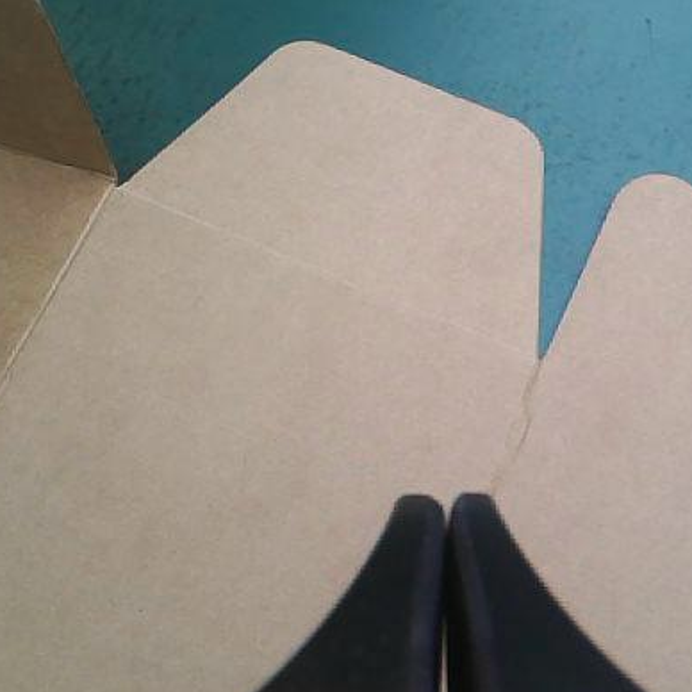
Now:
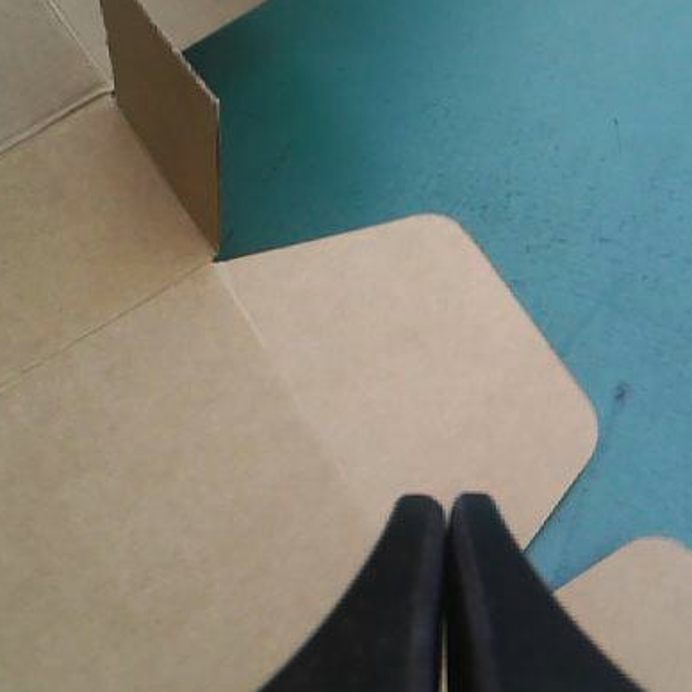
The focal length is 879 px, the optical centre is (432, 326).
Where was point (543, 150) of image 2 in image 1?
[566, 56]
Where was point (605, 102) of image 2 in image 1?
[636, 0]
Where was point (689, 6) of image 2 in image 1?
out of view
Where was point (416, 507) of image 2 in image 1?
on the gripper
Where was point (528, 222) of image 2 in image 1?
[549, 137]
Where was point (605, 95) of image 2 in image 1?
out of view
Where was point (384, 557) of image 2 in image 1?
on the gripper
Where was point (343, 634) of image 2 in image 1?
on the gripper
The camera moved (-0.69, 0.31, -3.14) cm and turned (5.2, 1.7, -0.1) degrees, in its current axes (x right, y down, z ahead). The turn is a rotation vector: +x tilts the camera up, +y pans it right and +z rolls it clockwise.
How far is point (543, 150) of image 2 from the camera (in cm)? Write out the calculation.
Match in image 1: (566, 56)
Lens distortion: small
With the camera's turn undone = (566, 56) rotated by (-5.2, -1.7, 0.1) degrees = (537, 142)
Shift in y = 142 - 150 = -8 px, too small to triangulate
Depth by eye: about 43.5 cm
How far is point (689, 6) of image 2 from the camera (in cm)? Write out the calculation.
Match in image 1: out of view, so can't triangulate
Depth by eye: about 47.7 cm
